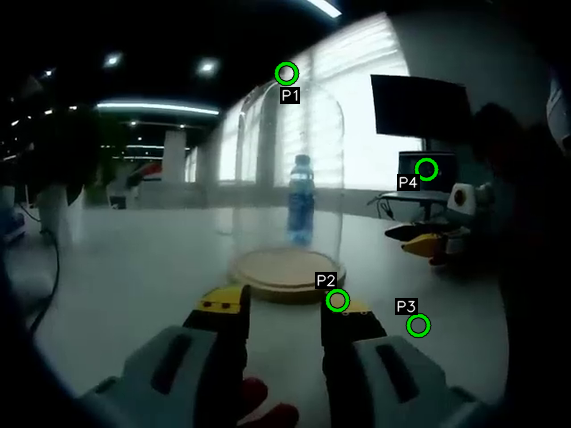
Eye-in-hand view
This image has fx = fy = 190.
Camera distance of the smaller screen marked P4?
The smaller screen marked P4 appears at a camera distance of 804 mm.
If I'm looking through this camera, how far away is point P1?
Seen from the camera, point P1 lies at a depth of 2240 mm.
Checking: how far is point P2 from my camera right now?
The distance between the lens and point P2 is 98 mm.
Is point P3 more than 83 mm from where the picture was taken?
Yes
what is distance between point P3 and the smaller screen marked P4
The estimated distance from the smaller screen marked P4 to point P3 is 955 mm.
